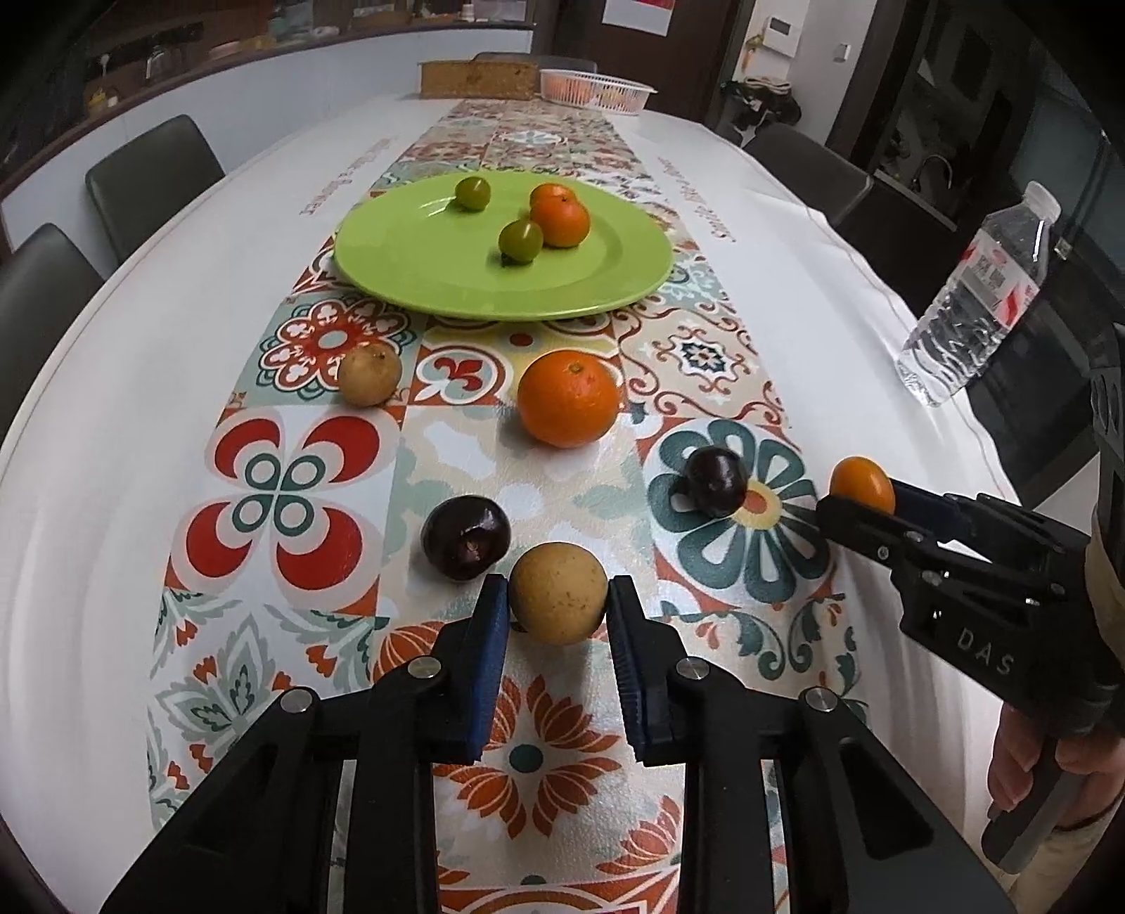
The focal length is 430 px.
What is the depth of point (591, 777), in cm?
11.2
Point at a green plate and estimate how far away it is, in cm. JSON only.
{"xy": [408, 245], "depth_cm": 23.9}
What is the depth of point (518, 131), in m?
0.465
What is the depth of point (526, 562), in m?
0.112
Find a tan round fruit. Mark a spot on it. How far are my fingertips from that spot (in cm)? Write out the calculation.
Where the fingertips would meet: pixel (556, 590), depth ≈ 13.1 cm
Tan round fruit: pixel (556, 585), depth ≈ 10.6 cm
Ahead = object depth - fingertip depth = 10.6 - 13.1 = -2.5 cm
Right of the fingertips ≈ 0.0 cm
Down from the fingertips ≈ -0.8 cm
Total distance = √(ahead² + right² + down²) = √((-2.5)² + 0.0² + (-0.8)²) = 2.6 cm
